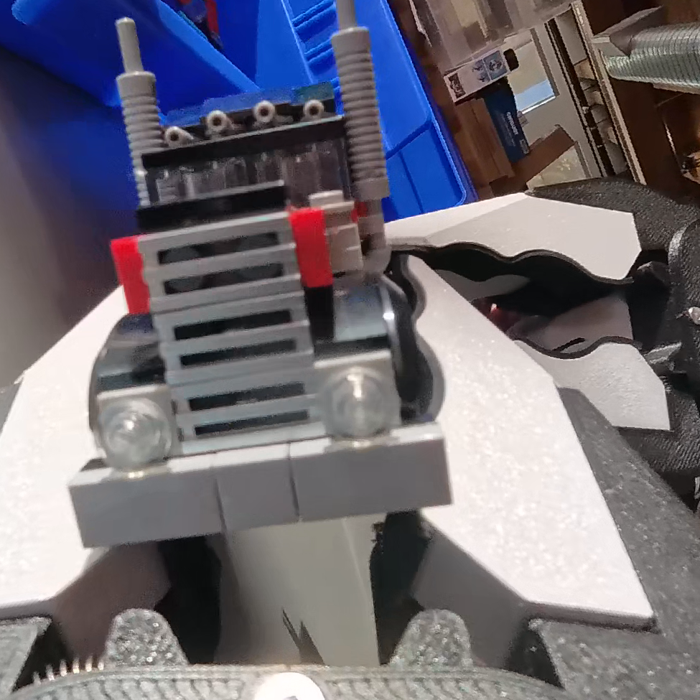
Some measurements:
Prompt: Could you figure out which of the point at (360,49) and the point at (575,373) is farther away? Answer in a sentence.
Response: Seen from the camera, of the point at (360,49) and the point at (575,373) the further one is the point at (575,373).

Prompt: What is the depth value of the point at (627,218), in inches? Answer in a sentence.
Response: The distance from the camera to the point at (627,218) is 7.6 inches.

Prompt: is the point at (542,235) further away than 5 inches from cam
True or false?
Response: true

